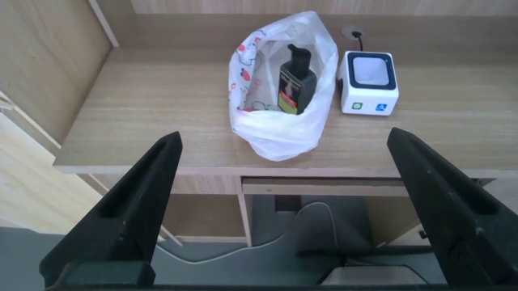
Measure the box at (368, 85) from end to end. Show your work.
Real size ~ 12.5 cm
Endpoints: (368, 52), (368, 114)
Size in pixels = 114 - 52 = 62 px
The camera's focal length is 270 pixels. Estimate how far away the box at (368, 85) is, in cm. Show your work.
Distance from the camera = focal length * real size / size in pixels = 270 * 12.5 / 62 = 54.4 cm
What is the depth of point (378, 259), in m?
1.079
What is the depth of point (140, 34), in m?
0.675
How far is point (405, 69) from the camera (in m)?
0.607
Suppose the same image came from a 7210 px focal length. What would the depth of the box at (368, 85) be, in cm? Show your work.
Distance from the camera = focal length * real size / size in pixels = 7210 * 12.5 / 62 = 1453.6 cm
